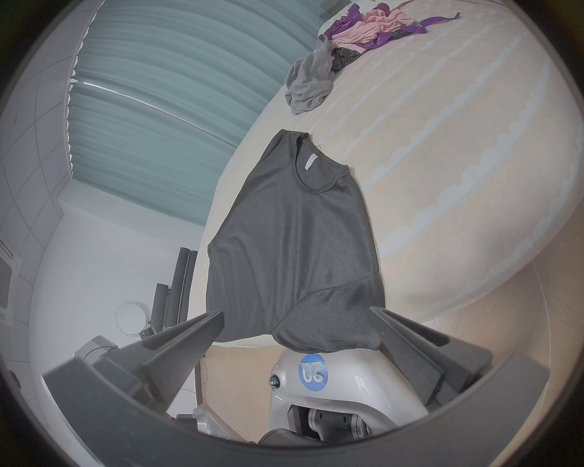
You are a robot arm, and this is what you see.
From this vantage point, how far off is pixel column 272, row 291?

The distance between the lens and pixel column 272, row 291 is 244mm.

From the camera, how far is pixel column 374, row 159?

The estimated depth of pixel column 374, row 159 from the camera is 171mm.

Which is further off, pixel column 265, row 103 or pixel column 304, row 156?

Of the pair pixel column 265, row 103 and pixel column 304, row 156, the one farther out is pixel column 265, row 103.

